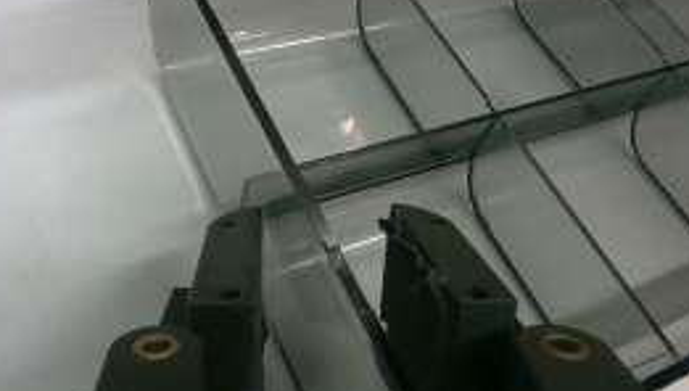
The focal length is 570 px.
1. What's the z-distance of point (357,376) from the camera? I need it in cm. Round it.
It's roughly 8 cm from the lens.
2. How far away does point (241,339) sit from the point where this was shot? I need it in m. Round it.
The depth is 0.07 m.
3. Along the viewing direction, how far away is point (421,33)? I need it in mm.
Roughly 173 mm.
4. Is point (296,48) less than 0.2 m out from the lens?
yes
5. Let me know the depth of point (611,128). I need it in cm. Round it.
About 19 cm.
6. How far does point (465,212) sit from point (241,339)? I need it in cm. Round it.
That's roughly 9 cm.
